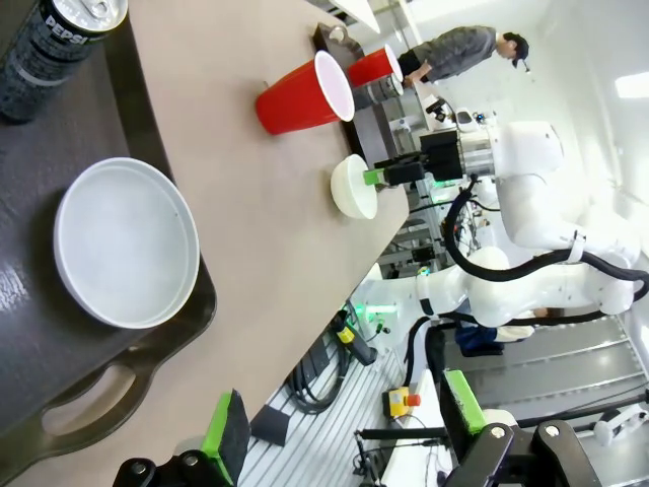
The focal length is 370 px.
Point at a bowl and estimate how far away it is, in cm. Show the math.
Location: (357, 200)
Edges: (342, 160), (363, 218)
Span in the image = sqrt((363 - 342)^2 + (218 - 160)^2) = 62 px
True span ≈ 10.6 cm
Distance from the camera = focal length * true span / span in the image = 370 * 10.6 / 62 = 63.3 cm
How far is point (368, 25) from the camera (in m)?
1.259
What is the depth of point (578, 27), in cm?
274.7
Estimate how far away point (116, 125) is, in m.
0.279
